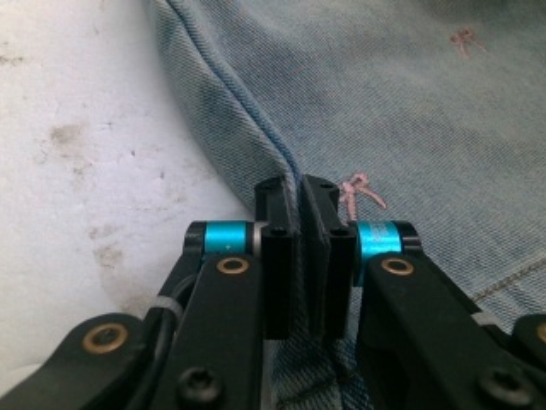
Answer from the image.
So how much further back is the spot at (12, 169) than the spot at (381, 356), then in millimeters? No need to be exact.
It's 48 millimetres deeper.
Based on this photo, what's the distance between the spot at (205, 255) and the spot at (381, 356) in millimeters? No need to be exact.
About 40 millimetres, straight-line.
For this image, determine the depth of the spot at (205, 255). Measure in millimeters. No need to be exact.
Close to 80 millimetres.
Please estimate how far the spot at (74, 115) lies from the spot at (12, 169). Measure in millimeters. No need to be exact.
Approximately 29 millimetres.
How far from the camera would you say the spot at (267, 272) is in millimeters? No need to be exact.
Estimated at 79 millimetres.
